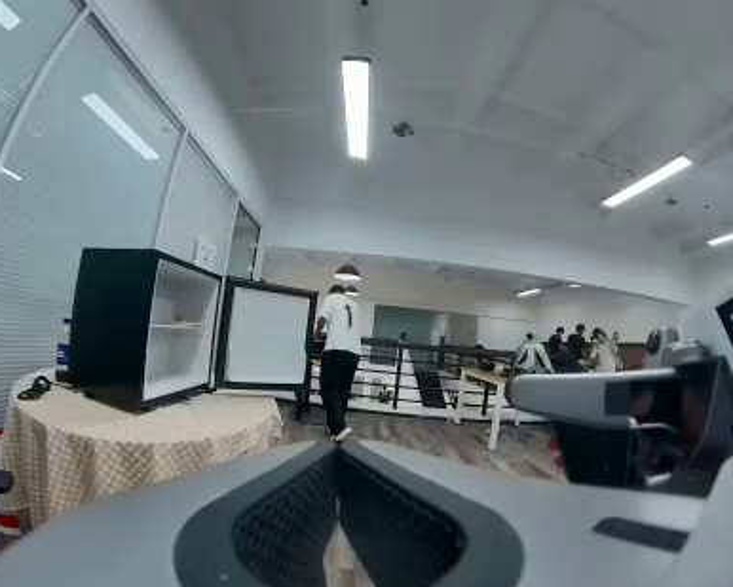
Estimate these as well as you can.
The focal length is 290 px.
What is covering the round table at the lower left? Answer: A beige and white checked tablecloth
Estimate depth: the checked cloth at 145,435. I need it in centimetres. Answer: 52.6
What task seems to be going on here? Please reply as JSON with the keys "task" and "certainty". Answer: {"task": "possibly putting something into, taking something from, or closing the open mini fridge", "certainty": "low"}
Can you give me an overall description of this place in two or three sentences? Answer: This is a bright indoor space with long ceiling lights, a wood-look floor and a glass partition along the left. A small black fridge stands open on a round table with a checked cloth, and a person in a white top stands near a dark railing. More people are gathered in the background on the right, and parts of a robot or gripper fill the foreground.
